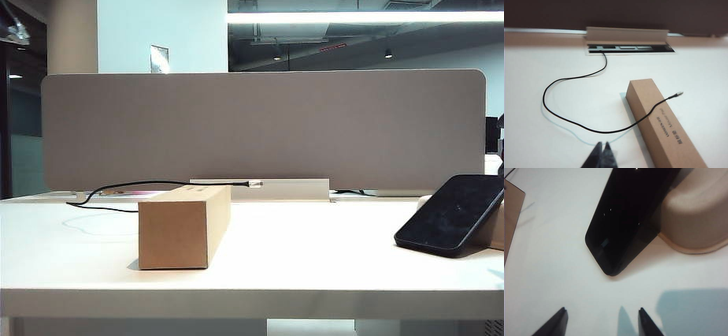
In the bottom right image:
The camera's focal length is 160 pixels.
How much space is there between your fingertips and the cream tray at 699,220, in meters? 0.110 meters
